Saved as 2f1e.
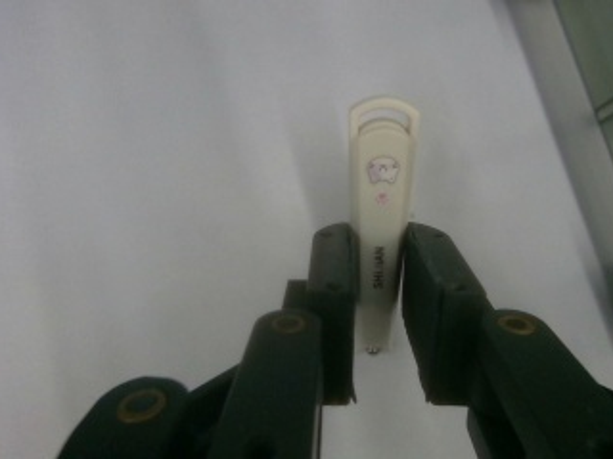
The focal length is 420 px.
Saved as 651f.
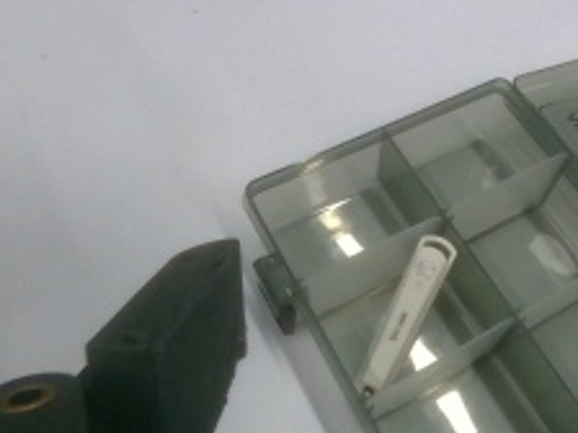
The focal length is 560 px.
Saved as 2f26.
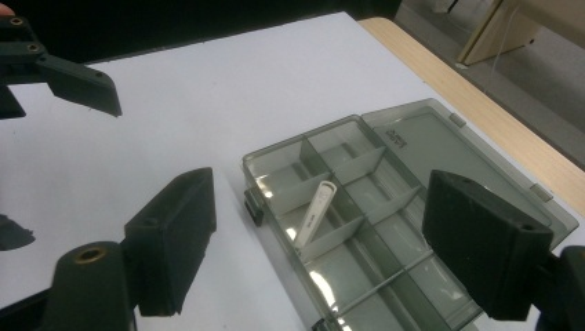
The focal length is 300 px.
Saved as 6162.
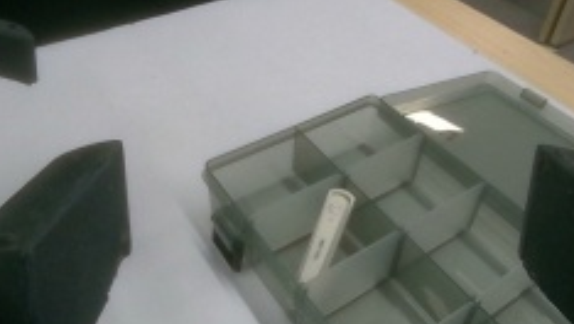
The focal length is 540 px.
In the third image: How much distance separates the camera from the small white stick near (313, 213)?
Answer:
25.0 cm.
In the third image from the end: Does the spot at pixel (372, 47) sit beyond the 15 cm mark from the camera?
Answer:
Yes.
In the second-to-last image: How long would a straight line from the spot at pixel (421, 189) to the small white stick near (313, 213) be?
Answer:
9.9 cm.
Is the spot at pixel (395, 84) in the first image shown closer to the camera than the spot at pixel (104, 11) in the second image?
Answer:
Yes.
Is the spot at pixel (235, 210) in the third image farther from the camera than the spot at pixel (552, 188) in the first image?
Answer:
Yes.
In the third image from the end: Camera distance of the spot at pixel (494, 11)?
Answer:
32.7 cm.
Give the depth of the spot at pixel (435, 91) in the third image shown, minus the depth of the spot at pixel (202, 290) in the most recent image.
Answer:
11.7 cm.
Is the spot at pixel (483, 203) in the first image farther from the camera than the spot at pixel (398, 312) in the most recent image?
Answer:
No.
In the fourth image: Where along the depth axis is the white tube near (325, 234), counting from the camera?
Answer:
28.5 cm.
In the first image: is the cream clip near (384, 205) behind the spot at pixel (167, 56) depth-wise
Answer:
No.
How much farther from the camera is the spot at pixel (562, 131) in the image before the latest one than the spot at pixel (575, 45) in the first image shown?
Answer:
124.6 cm.
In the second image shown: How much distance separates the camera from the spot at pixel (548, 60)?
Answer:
30.6 cm.
